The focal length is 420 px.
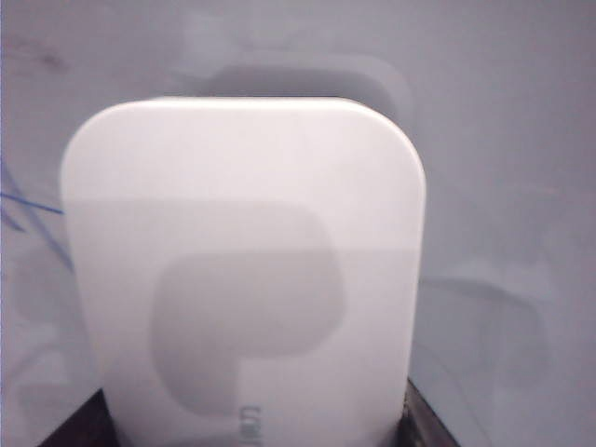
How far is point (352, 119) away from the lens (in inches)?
2.77

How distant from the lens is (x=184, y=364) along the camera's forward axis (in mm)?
82

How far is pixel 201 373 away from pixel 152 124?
48 mm

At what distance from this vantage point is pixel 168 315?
8.0 cm

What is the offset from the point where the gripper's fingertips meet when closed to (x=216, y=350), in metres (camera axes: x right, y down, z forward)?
(-0.008, -0.012, -0.014)

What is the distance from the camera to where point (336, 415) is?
0.280ft

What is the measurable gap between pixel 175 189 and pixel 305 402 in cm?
4.9

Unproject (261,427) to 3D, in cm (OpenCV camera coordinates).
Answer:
(-0.9, 4.2, 8.6)

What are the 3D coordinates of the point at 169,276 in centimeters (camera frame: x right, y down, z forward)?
(-2.4, 1.0, 7.7)

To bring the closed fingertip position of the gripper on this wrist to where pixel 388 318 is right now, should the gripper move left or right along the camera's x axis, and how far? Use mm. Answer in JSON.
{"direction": "right", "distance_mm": 25}

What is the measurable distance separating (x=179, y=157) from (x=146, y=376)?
0.143 feet

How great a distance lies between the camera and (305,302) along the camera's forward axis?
79 mm

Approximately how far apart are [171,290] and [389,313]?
4.1cm

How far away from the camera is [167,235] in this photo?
0.075 meters

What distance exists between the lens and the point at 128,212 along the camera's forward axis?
74mm

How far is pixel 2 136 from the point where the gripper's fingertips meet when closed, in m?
0.101

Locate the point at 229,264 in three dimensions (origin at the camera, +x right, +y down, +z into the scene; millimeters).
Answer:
(-13, 8, 76)

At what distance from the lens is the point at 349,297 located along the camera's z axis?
7.9 centimetres

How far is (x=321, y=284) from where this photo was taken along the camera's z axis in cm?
7.8

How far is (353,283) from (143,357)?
1.68 inches

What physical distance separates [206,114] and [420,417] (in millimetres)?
70
